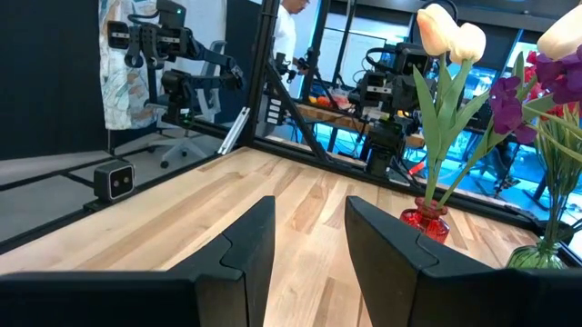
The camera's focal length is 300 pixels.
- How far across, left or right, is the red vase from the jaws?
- Right: 13.5 centimeters
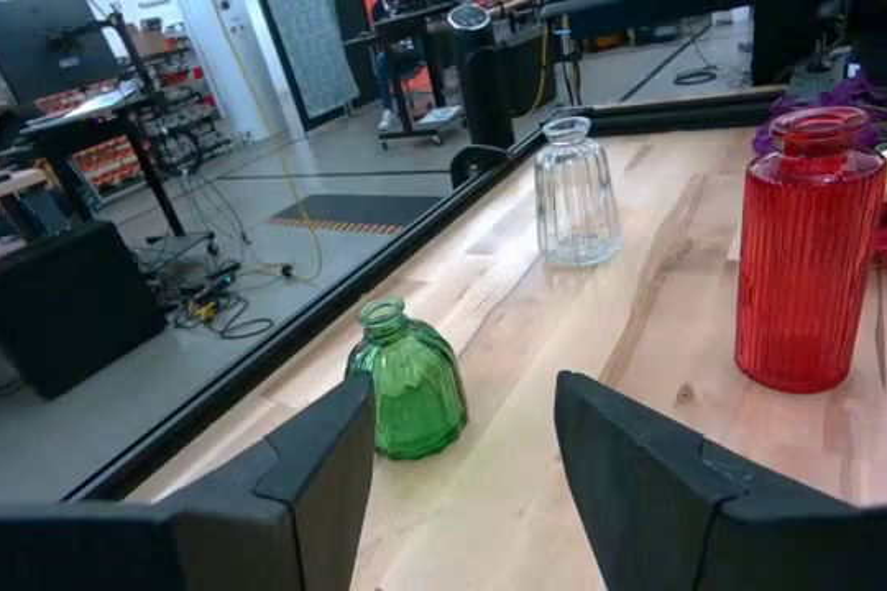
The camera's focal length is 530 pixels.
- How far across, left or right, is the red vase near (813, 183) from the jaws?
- Right: 15.4 centimeters
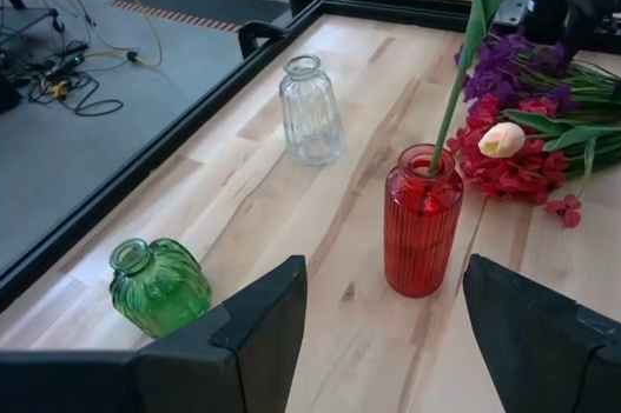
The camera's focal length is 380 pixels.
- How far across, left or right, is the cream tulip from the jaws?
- Right: 12.2 centimeters
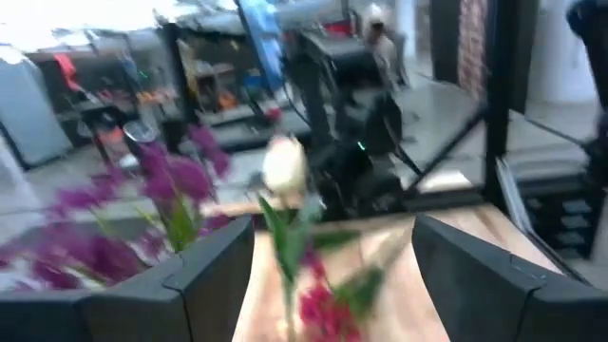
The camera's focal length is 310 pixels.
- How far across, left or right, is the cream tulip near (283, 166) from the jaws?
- Left: 3.0 centimeters
